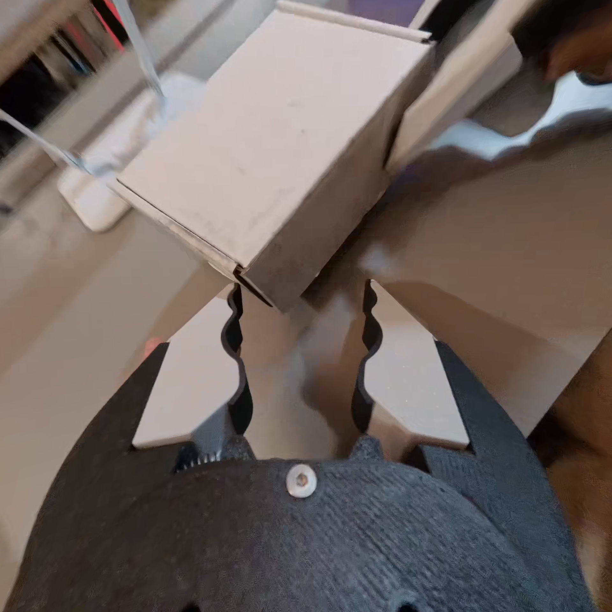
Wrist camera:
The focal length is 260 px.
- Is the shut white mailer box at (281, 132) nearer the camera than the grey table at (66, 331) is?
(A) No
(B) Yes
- B
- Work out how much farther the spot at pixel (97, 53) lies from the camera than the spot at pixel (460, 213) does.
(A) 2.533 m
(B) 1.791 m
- A
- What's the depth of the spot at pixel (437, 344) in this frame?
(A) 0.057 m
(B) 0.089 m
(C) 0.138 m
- B
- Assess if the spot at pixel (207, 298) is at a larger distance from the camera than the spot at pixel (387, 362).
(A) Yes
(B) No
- A
